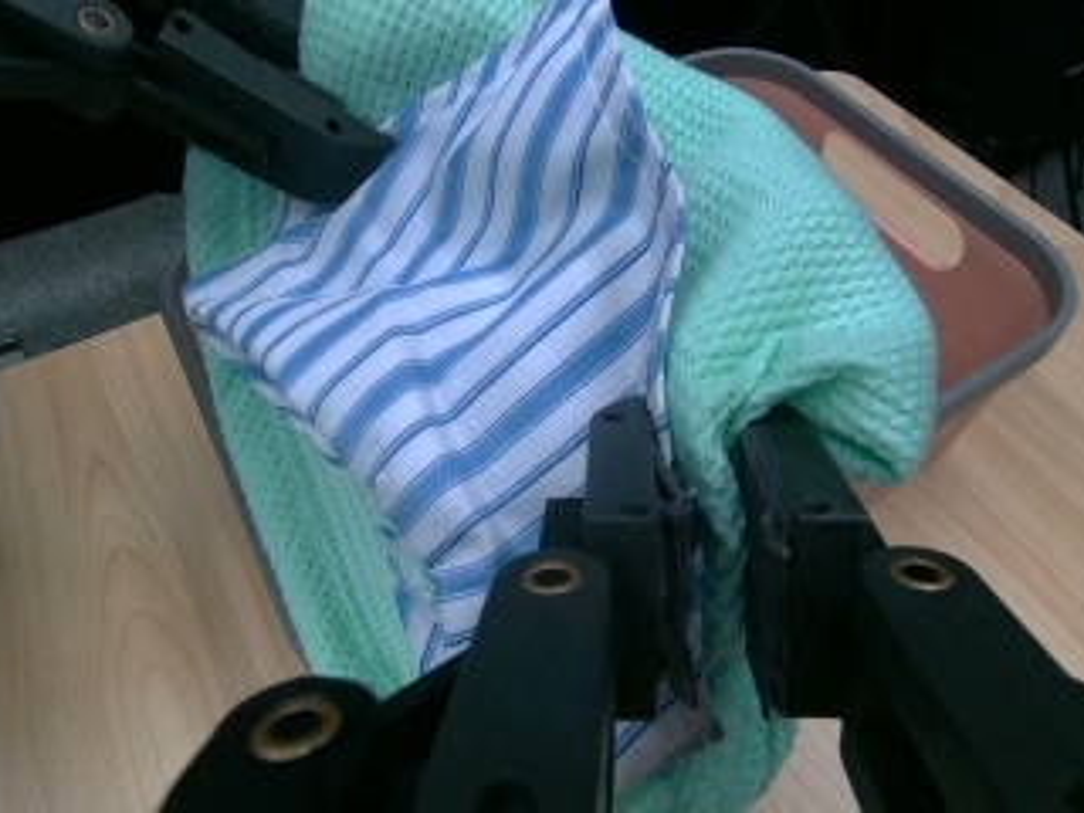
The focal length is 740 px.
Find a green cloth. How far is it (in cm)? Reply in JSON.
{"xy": [801, 330], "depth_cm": 9.5}
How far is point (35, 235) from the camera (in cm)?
126.9
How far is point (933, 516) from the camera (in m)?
0.296
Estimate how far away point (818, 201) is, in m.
0.099
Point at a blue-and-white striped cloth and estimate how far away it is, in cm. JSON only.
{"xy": [442, 316], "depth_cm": 12.2}
